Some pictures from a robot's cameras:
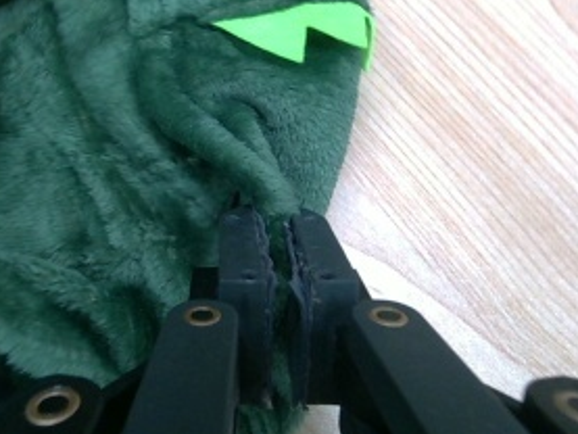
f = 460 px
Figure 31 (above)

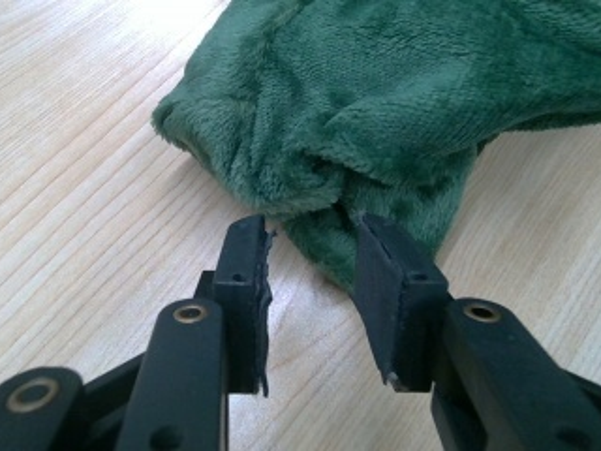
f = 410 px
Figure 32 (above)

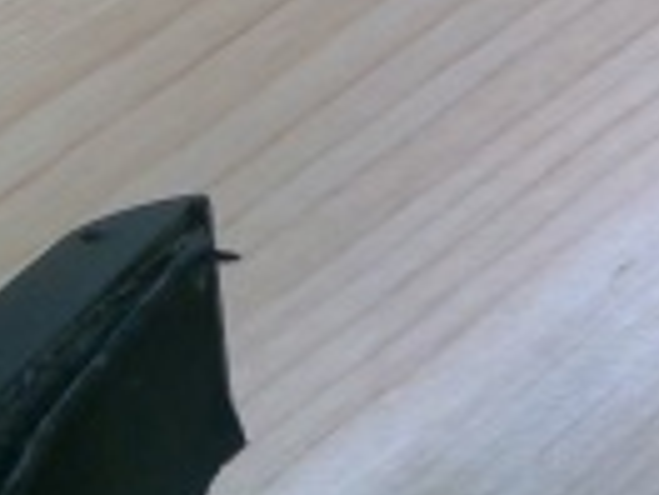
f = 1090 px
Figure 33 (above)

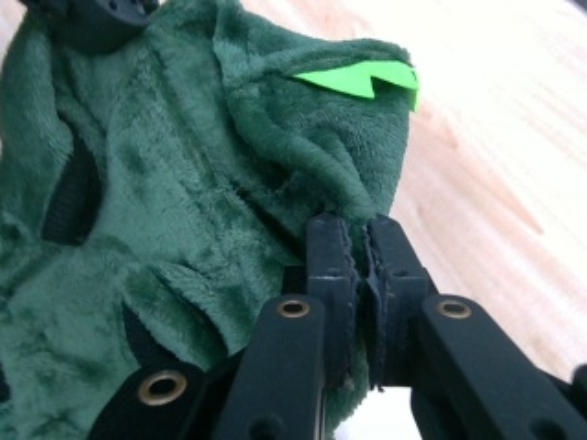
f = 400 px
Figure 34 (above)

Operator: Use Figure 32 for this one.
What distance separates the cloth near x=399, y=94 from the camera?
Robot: 0.11m.
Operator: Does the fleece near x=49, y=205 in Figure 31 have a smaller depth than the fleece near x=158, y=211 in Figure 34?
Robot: Yes.
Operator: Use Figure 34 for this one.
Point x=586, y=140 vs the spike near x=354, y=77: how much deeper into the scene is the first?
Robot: 0.15m.
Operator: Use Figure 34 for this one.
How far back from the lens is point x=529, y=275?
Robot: 0.21m.
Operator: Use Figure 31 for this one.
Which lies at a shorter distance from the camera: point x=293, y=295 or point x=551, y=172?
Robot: Point x=293, y=295.
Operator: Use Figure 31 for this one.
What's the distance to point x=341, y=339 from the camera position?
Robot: 0.07m.
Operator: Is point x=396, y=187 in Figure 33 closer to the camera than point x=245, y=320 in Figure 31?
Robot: No.
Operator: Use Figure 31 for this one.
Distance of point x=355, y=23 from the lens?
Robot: 0.10m.
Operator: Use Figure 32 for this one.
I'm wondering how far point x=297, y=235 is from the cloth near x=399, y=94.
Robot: 0.06m.
